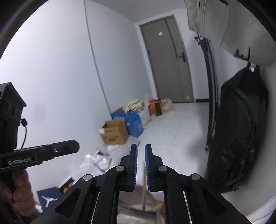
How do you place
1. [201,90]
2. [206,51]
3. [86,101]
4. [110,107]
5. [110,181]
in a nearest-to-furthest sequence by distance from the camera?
1. [110,181]
2. [206,51]
3. [86,101]
4. [110,107]
5. [201,90]

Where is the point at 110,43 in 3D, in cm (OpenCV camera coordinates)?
(-45.7, -116.3, 125.7)

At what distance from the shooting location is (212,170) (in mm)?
294

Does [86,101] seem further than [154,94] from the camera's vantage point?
No

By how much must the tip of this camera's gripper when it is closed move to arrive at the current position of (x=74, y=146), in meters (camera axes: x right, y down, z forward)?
(-0.101, 0.003, 0.004)

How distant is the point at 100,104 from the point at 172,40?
1.925 metres

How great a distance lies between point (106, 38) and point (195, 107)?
1967 millimetres

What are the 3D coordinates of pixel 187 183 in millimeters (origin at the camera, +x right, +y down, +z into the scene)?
(36, 49, 65)

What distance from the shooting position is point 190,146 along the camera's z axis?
1012 millimetres

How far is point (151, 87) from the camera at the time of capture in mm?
2393

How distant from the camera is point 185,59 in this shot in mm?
1785

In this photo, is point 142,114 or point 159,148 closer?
point 159,148

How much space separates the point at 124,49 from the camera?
5.030 ft

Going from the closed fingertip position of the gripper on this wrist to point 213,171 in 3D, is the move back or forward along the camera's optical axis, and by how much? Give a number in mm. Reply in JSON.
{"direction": "forward", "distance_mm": 157}

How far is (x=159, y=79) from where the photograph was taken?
7.512 ft

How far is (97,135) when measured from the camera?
116.7cm

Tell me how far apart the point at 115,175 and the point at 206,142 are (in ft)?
3.297

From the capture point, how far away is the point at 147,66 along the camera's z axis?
2.204 m

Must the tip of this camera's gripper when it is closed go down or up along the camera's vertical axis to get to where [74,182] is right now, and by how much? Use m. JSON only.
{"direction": "down", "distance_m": 0.503}

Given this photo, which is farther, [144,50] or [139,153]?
[144,50]

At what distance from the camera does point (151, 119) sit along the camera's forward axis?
5.909 feet

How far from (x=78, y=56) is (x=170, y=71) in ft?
6.014

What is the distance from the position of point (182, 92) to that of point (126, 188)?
239.7 centimetres

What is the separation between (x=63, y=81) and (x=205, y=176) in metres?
1.492

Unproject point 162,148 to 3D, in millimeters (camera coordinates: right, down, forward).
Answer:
(233, 314, 1100)

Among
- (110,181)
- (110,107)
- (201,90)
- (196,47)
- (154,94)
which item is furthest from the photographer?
(154,94)

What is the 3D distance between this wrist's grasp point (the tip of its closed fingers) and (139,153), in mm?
1041
